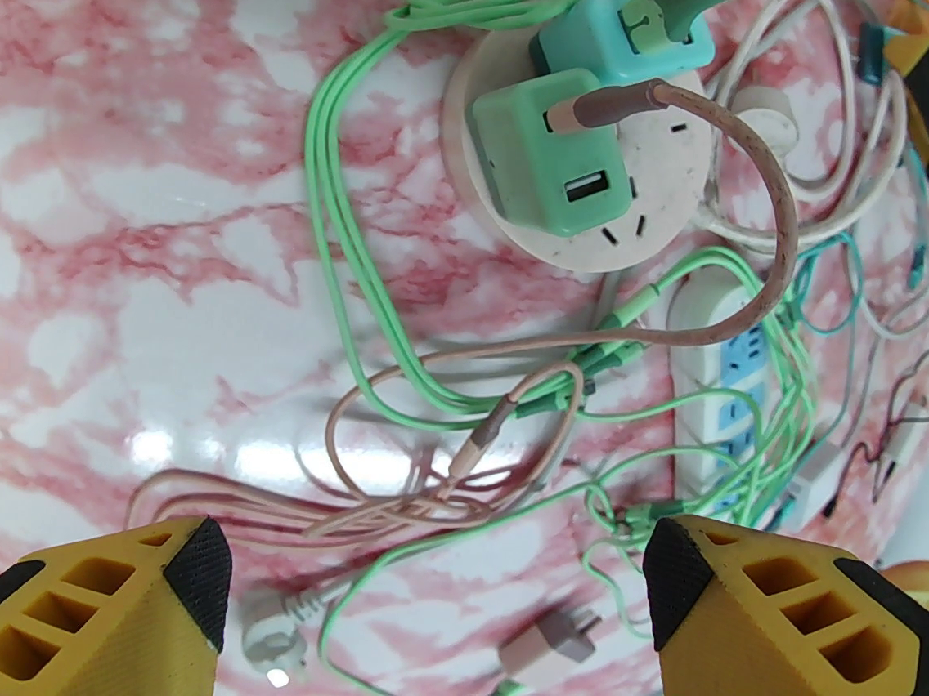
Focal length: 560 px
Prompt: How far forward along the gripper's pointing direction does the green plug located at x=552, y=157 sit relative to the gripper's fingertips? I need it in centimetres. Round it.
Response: approx. 7 cm

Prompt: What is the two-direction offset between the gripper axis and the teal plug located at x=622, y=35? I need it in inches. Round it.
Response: 2 in right, 3 in up

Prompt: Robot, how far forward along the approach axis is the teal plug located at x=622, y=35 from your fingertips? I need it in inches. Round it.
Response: approx. 3 in

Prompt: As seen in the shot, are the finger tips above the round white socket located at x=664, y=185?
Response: no

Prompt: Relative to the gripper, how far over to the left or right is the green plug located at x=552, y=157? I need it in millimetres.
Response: 36 mm right

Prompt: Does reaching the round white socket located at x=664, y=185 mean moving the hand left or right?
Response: right

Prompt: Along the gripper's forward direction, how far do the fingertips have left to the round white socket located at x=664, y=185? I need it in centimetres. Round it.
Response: approx. 12 cm

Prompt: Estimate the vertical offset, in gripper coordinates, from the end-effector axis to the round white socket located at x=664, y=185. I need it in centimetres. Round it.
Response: 3 cm up

